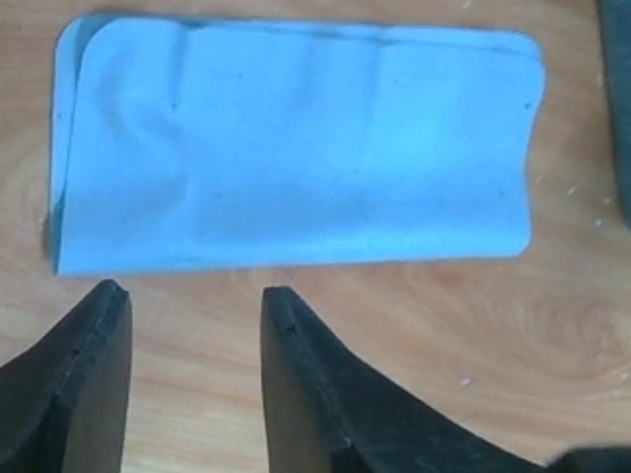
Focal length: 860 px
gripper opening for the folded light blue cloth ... 67 mm
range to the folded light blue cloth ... 227 mm
